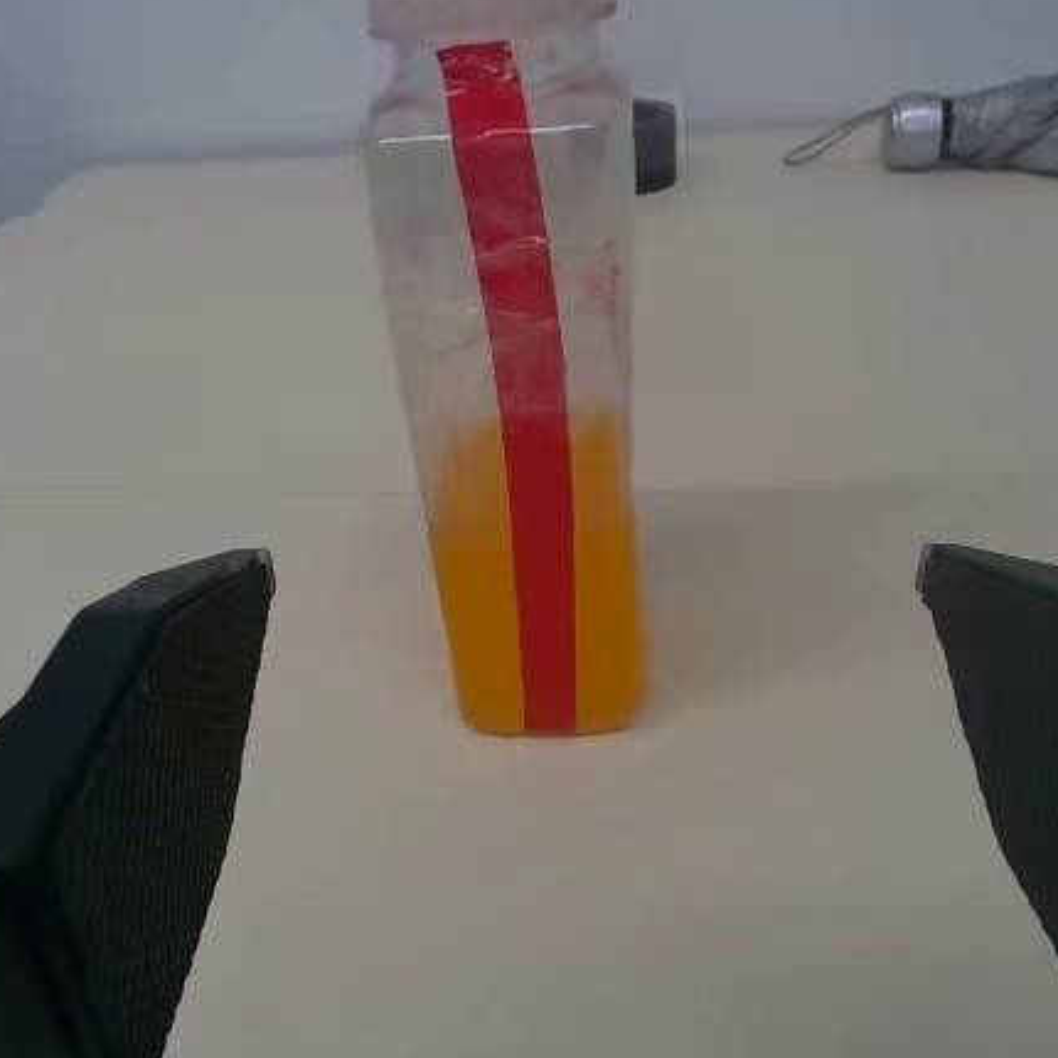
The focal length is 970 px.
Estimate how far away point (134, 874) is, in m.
0.066
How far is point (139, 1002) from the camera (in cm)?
6.7
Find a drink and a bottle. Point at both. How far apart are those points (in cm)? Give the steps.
Drink: at (537, 567), depth ~ 18.5 cm
Bottle: at (505, 321), depth ~ 16.0 cm
Offset across the image ~ 4.3 cm
Depth offset = 18.5 - 16.0 = 2.5 cm
Total distance = sqrt(offset across the image**2 + depth offset**2) = sqrt(4.3**2 + 2.5**2) = 5.0 cm
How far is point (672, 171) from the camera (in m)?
0.508
